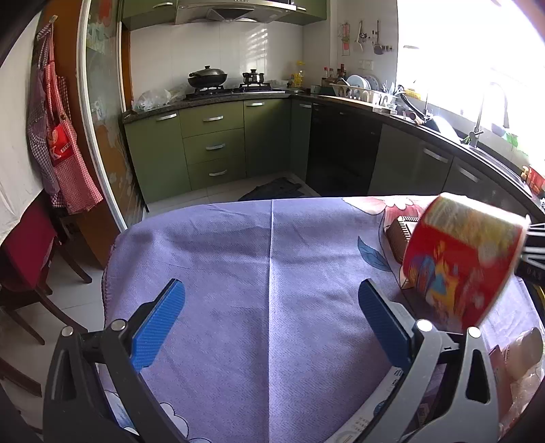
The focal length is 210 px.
In this photo, does the spot at pixel <313, 322> lie less than 20 cm from the point the shot was taken from?

Yes.

If I drew a straight line from the spot at pixel <293, 368> to the spot at pixel <313, 322>, how long would it be, in centimetres? Use a full sentence.

In the real scene, the spot at pixel <293, 368> and the spot at pixel <313, 322> are separated by 4.7 cm, point to point.

Which is the closer of the two, the spot at pixel <328, 339> or the spot at pixel <351, 132>? Use a full sentence.

Weighing the spot at pixel <328, 339> against the spot at pixel <351, 132> for camera distance, the nearer is the spot at pixel <328, 339>.

